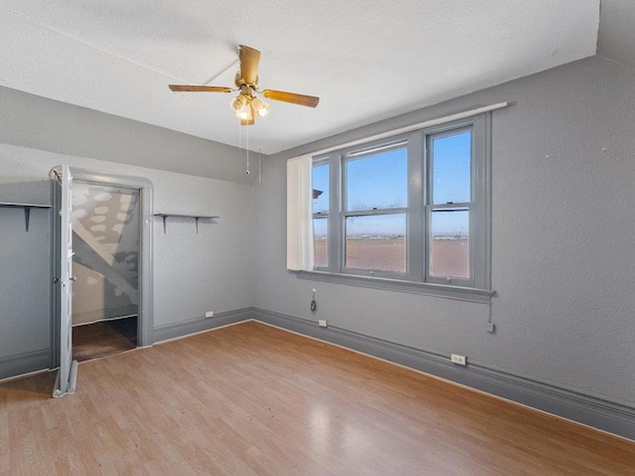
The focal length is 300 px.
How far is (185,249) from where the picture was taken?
3.99m

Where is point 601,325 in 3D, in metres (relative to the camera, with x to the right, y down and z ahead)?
(1.93, 0.60, 2.15)

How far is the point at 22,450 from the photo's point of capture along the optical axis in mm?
1770

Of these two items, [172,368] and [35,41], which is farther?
[172,368]

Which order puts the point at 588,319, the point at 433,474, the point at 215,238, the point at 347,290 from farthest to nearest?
the point at 215,238, the point at 347,290, the point at 588,319, the point at 433,474

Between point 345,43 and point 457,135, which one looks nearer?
point 345,43

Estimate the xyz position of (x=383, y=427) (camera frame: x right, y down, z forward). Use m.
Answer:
(0.45, 1.32, 2.11)

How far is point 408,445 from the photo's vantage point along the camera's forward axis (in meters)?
1.94

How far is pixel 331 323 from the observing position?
3709 millimetres

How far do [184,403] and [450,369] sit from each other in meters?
2.32

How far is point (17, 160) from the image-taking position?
8.97 feet

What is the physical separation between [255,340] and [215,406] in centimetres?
148

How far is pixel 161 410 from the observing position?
2.23 meters

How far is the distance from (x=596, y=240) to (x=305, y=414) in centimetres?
239

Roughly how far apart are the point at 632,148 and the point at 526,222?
722 mm

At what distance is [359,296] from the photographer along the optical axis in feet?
11.3

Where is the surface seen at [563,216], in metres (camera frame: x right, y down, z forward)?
(1.78, -0.16, 2.28)

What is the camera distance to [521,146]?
2.46 metres

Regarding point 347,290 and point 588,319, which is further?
point 347,290

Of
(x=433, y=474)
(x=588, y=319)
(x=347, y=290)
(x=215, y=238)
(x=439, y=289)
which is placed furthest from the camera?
(x=215, y=238)

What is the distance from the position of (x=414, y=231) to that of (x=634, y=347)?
1.66 metres

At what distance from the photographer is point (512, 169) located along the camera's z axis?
2500 mm

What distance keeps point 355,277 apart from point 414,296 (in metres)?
0.70
